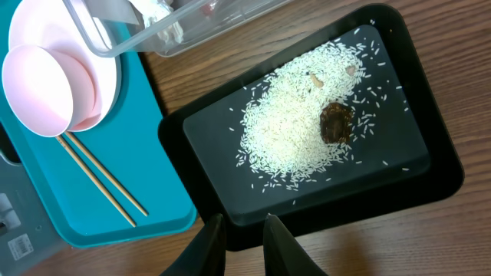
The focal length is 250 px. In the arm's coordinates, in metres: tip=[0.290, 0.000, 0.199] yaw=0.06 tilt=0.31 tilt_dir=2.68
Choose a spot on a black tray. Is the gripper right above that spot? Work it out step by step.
Black tray: at (370, 191)
Spot straight below the gripper: (292, 121)
Gap right in the picture ≈ 0.091 m
Gap up in the picture ≈ -0.073 m
Picture right, in the arm's axes = (cos(yaw), sin(yaw)) = (cos(0.06), sin(0.06)) = (0.998, 0.060)
Picture up, in the arm's axes = (-sin(yaw), cos(yaw)) = (-0.060, 0.998)
Move = gap right × picture right + gap up × picture up = 0.091 × (0.998, 0.060) + (-0.073) × (-0.060, 0.998) = (0.095, -0.067) m
Target = tip + move = (0.290, 0.000) + (0.095, -0.067) = (0.385, -0.067) m
Length of the move = √(0.095² + (-0.067)²) = 0.116 m
Lined up (within 0.02 m)? 0.116 ≥ 0.02, so no
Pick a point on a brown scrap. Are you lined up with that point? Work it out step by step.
Brown scrap: at (336, 114)
Spot straight below the gripper: (292, 121)
Gap right in the picture ≈ 0.044 m
Gap up in the picture ≈ 0.013 m
Picture right, in the arm's axes = (cos(yaw), sin(yaw)) = (cos(0.06), sin(0.06)) = (0.998, 0.060)
Picture up, in the arm's axes = (-sin(yaw), cos(yaw)) = (-0.060, 0.998)
Move = gap right × picture right + gap up × picture up = 0.044 × (0.998, 0.060) + 0.013 × (-0.060, 0.998) = (0.043, 0.016) m
Target = tip + move = (0.290, 0.000) + (0.043, 0.016) = (0.333, 0.016) m
Length of the move = √(0.043² + 0.016²) = 0.046 m
Lined up (within 0.02 m)? 0.046 ≥ 0.02, so no
